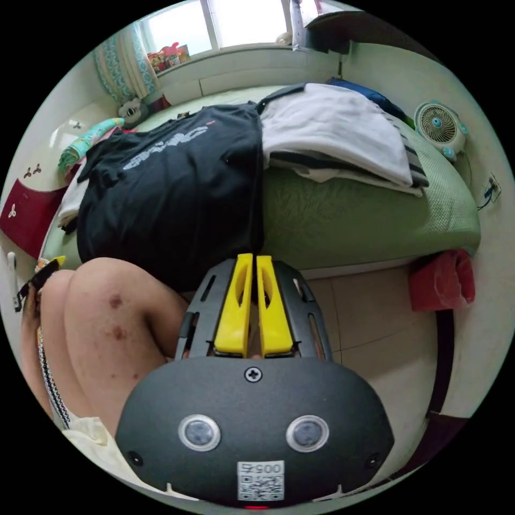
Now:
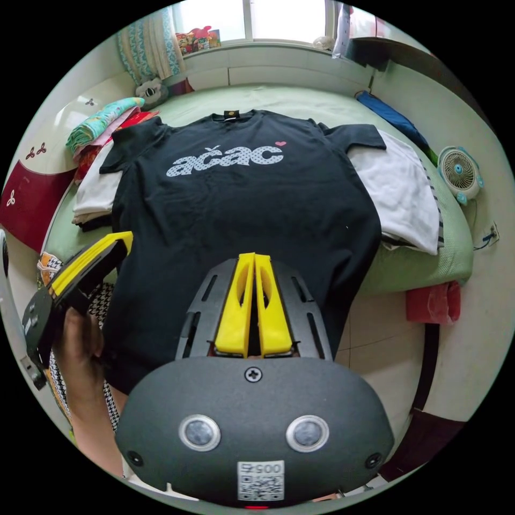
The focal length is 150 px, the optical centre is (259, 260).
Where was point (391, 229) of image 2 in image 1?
[297, 144]
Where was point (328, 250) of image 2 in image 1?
[211, 193]
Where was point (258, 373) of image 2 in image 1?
on the gripper
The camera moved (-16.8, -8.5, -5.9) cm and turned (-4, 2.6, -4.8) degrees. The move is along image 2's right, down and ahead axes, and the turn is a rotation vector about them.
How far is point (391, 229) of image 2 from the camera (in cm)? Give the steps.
Same point in image 1: (297, 144)
Lens distortion: too large to triangulate
Depth ≈ 18.8 cm
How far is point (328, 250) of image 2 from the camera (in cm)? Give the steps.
Same point in image 1: (211, 193)
Lens distortion: too large to triangulate
Depth ≈ 22.2 cm
